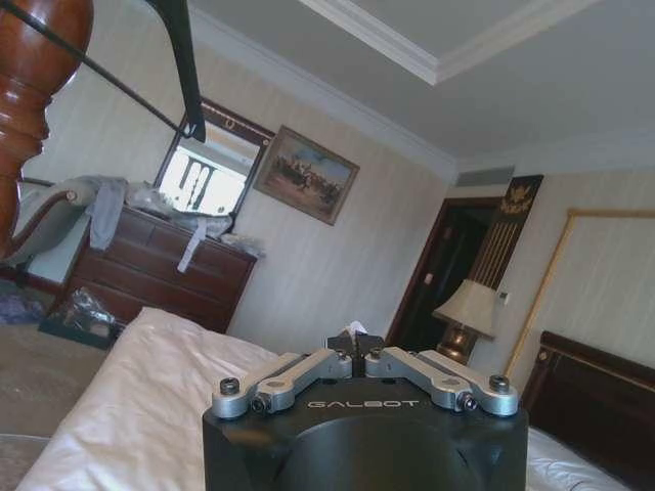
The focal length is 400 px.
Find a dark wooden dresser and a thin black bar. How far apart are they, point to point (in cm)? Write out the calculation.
Dark wooden dresser: at (135, 275), depth: about 283.7 cm
Thin black bar: at (197, 130), depth: about 66.1 cm
Gap in the image plane: about 121.8 cm
Depth gap = 283.7 - 66.1 = 217.6 cm
Total distance = sqrt(gap in the image plane^2 + depth gap^2) = sqrt(121.8^2 + 217.6^2) = 249.4 cm
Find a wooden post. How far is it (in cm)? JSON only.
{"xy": [35, 67], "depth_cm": 43.1}
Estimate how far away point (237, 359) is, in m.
1.436
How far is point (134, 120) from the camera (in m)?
3.165
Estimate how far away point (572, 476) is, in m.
1.590
